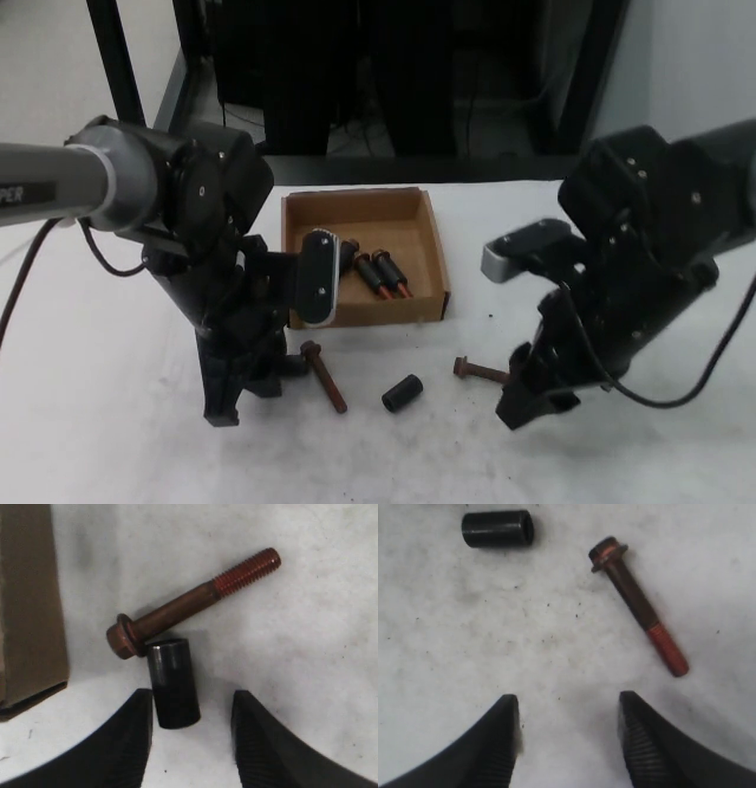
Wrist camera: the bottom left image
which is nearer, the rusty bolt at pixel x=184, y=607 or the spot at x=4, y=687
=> spot at x=4, y=687
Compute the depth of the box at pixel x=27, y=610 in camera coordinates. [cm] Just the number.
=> 11.0
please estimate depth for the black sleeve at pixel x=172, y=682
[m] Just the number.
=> 0.117
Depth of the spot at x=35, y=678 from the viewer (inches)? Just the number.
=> 4.4
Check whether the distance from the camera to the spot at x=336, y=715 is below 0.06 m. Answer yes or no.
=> No.
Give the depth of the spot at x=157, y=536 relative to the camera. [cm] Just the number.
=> 12.7
